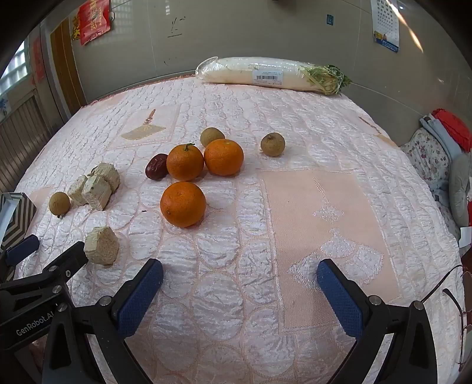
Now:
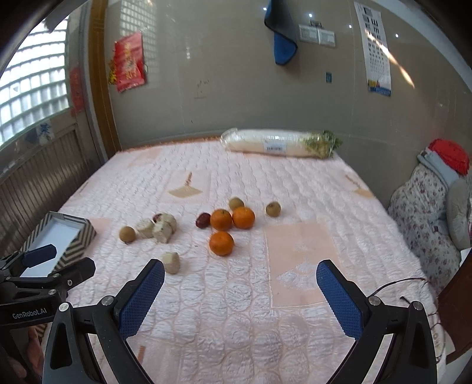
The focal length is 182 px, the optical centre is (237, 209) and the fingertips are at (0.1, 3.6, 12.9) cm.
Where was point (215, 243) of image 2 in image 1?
[170, 205]
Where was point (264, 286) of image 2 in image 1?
[266, 291]
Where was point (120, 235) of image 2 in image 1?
[50, 206]
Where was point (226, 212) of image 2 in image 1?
[192, 148]
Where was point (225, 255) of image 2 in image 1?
[192, 227]
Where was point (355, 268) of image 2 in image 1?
[402, 248]
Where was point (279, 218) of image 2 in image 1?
[282, 159]
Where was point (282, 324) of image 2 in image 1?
[302, 361]
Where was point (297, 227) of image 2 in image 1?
[313, 175]
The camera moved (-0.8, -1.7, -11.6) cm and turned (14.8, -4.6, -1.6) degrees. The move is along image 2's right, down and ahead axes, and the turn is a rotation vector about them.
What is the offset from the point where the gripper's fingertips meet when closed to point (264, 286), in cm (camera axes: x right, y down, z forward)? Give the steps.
Match in image 1: (266, 291)
Lens distortion: small
Without the rotation = (266, 291) rotated by (-14.8, 4.6, 1.6) degrees = (284, 360)
Disparity in y = 360 - 286 = 74 px
Pixels from centre = 360 - 209 = 151 px
Depth = (focal length · move down - pixels from centre · move ahead) / disparity = (182 · (-1.7) - 151 · (-11.6)) / 74 = (-309.4 - (-1751.6)) / 74 = 1442.2 / 74 = 19.5 cm
Right of the camera ≈ 3.1 cm
Down from the camera ≈ 8.9 cm
Offset = (right, down, depth) - fingertips = (3.1, 8.9, 19.5) - (0.1, 3.6, 12.9) = (3.0, 5.3, 6.6) cm
Would closing now pinch that exact spot? no
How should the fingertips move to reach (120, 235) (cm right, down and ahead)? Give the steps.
Match in image 1: (50, 206)
Lens distortion: too large to triangulate
Depth ≈ 24.9 cm
Right of the camera ≈ -18.9 cm
Down from the camera ≈ 4.1 cm
Offset = (right, down, depth) - fingertips = (-18.9, 4.1, 24.9) - (0.1, 3.6, 12.9) = (-19.0, 0.5, 12.0) cm
Would closing now pinch that exact spot? no
